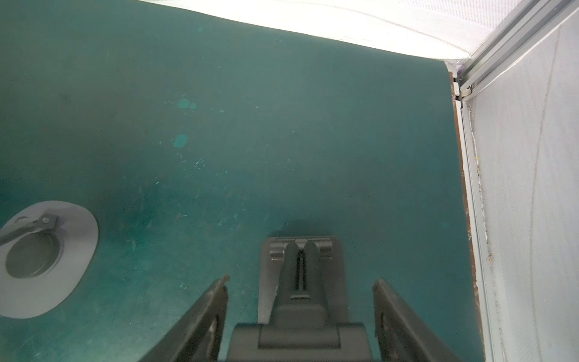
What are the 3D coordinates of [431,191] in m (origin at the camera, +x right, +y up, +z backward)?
(0.135, -0.016, -0.209)

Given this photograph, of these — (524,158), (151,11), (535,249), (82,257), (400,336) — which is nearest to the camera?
(400,336)

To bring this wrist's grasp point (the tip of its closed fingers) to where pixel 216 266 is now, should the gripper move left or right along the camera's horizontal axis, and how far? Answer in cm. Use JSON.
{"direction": "left", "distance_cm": 7.0}

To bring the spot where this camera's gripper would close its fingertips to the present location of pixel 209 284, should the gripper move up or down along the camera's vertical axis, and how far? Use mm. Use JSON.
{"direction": "down", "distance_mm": 35}

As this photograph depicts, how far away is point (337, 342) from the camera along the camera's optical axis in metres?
0.069

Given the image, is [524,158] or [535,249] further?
[524,158]

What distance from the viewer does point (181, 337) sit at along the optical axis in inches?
2.39

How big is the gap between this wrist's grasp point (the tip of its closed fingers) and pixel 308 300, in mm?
7

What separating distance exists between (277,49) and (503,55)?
0.903 feet

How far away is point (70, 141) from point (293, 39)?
26.7 cm

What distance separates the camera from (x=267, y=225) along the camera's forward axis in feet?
0.617

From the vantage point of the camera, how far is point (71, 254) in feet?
0.550

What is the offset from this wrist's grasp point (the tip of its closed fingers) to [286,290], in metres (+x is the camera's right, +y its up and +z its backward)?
(-0.006, -0.002, -0.004)

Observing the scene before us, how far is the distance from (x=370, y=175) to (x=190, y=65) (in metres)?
0.241

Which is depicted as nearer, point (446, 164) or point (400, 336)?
point (400, 336)

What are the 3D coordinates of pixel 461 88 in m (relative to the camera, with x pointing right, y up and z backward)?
(0.228, 0.115, -0.288)

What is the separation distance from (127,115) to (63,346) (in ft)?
0.621

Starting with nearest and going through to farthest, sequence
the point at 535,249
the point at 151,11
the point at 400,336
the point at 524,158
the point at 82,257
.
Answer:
the point at 400,336
the point at 82,257
the point at 535,249
the point at 524,158
the point at 151,11

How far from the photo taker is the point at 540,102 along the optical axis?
8.32 inches

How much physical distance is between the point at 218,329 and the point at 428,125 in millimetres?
264

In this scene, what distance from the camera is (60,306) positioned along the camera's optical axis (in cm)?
15.8

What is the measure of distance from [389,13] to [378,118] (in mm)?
129

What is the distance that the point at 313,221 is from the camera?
7.55 inches

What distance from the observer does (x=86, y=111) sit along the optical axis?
214mm

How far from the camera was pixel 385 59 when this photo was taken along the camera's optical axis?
10.53 inches

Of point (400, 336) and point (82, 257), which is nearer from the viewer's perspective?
point (400, 336)

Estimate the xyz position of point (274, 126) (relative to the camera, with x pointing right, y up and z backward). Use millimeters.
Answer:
(-28, 50, -223)
